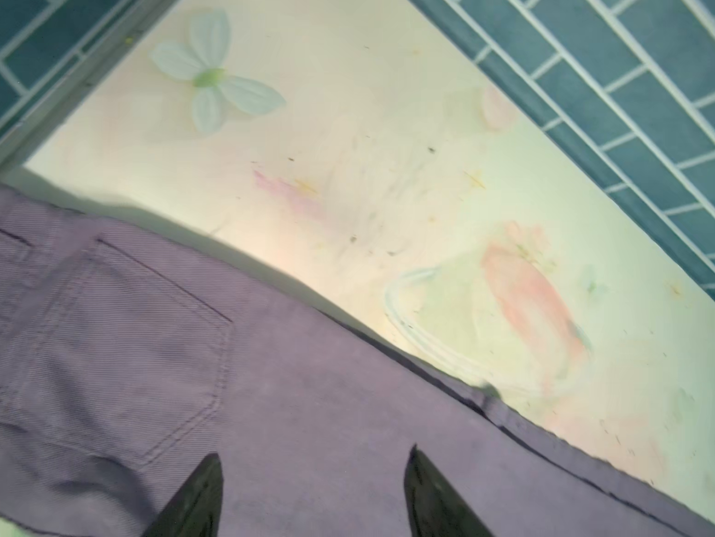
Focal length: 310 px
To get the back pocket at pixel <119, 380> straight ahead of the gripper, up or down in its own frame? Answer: down
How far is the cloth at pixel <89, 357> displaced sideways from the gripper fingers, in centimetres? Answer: left by 16.9
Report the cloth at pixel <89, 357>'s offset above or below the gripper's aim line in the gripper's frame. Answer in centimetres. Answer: down by 6.8
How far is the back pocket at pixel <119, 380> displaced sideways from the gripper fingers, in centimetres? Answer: left by 14.9
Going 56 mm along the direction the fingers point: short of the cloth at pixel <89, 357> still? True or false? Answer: True.
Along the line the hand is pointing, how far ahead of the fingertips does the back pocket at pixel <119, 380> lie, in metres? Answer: 0.112
